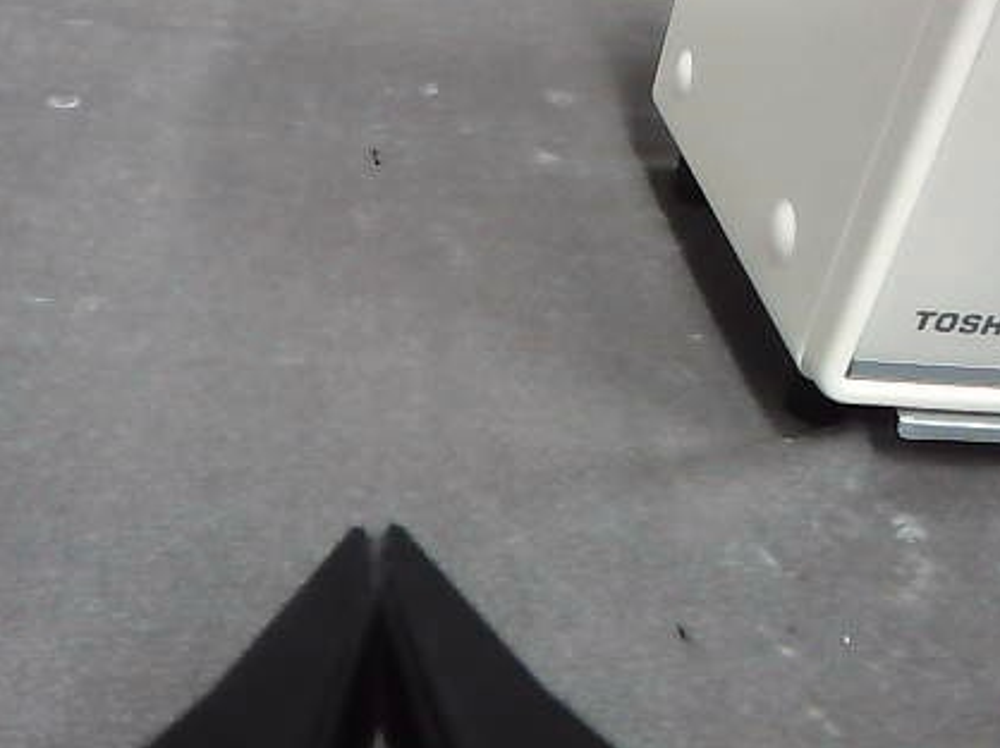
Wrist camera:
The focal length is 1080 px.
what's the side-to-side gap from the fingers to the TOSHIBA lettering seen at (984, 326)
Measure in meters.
right: 0.164
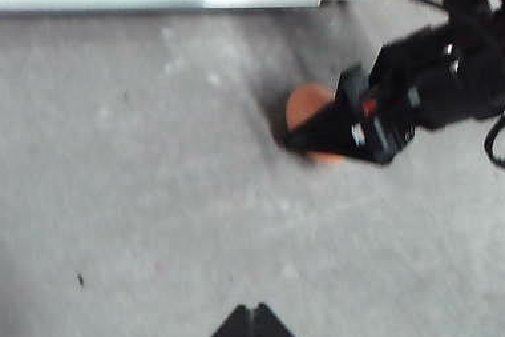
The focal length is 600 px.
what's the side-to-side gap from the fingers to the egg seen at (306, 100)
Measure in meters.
right: 0.037
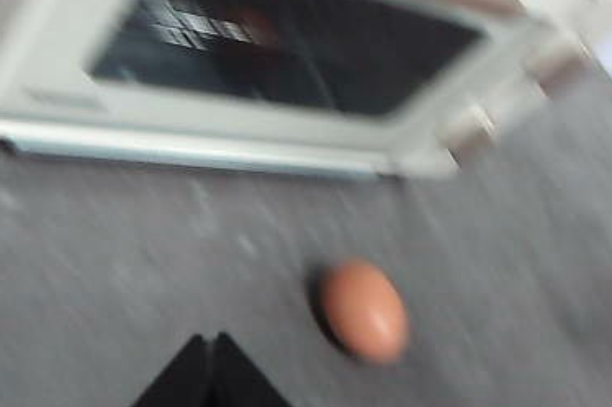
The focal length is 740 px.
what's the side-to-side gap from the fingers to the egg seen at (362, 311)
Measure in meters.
right: 0.085
